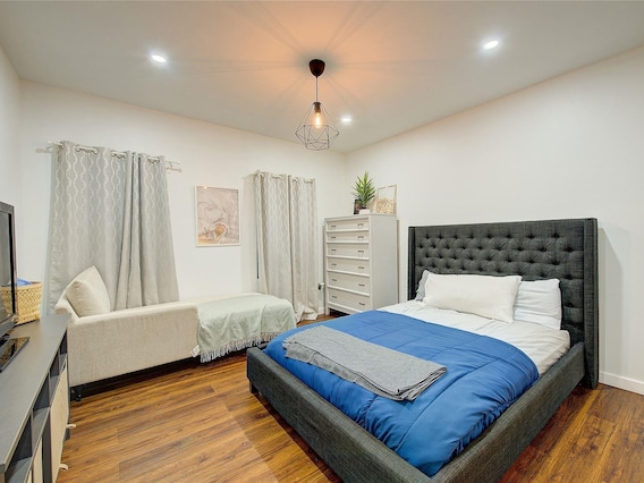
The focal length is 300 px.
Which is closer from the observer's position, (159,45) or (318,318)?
(159,45)

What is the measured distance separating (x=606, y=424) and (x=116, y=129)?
4613 millimetres

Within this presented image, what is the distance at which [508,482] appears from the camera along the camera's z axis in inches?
55.3

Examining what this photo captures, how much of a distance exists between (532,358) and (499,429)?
0.72 metres

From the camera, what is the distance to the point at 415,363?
1.54m

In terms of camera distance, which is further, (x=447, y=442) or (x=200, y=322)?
(x=200, y=322)

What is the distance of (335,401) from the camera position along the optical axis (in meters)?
1.52

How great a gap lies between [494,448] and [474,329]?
1076 millimetres

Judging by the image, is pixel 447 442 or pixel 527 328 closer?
pixel 447 442

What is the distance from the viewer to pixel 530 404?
1.44 meters

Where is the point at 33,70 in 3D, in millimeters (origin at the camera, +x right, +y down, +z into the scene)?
(-2319, -1376, 2530)

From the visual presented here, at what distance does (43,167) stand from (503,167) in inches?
166

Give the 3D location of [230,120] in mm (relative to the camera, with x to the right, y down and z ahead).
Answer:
(-1052, -1404, 3529)

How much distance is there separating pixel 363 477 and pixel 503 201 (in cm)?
265

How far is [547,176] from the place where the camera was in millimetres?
2523

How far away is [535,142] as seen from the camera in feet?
8.51

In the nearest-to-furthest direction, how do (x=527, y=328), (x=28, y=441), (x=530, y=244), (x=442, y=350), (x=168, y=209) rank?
1. (x=28, y=441)
2. (x=442, y=350)
3. (x=527, y=328)
4. (x=530, y=244)
5. (x=168, y=209)

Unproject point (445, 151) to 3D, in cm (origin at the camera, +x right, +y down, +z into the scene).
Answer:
(141, -103, 333)

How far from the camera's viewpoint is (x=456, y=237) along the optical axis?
311 centimetres

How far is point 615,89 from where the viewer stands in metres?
2.16

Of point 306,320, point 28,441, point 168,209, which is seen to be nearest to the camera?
point 28,441

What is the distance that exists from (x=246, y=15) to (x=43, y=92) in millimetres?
2188

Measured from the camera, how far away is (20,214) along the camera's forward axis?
264cm
